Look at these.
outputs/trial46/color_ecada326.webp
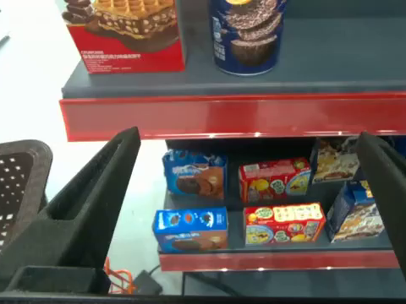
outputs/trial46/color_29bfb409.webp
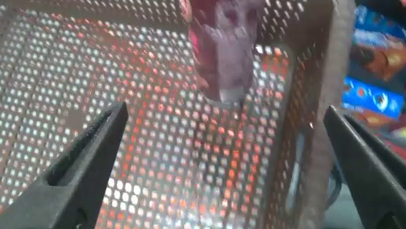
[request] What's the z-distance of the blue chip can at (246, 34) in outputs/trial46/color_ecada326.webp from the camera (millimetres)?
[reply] 234
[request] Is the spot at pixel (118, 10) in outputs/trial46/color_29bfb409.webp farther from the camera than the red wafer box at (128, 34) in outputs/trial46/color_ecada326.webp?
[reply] yes
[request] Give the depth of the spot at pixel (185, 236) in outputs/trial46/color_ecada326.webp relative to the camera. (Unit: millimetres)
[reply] 526
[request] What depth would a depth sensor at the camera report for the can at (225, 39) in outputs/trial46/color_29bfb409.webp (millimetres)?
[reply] 164
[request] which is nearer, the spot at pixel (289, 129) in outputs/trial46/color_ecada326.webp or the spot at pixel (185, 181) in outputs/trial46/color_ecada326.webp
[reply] spot at pixel (289, 129) in outputs/trial46/color_ecada326.webp
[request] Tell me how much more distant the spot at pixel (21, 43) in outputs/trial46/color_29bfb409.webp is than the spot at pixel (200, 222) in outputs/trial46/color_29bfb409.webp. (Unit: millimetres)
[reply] 93
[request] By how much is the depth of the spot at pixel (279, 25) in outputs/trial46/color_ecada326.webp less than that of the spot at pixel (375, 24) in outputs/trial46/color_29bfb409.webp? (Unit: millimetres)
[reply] 268
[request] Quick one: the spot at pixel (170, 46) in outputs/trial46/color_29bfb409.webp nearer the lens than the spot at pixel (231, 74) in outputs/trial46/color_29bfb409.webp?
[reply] no
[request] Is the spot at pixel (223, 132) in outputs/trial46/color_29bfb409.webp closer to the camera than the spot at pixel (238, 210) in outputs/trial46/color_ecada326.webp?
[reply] yes
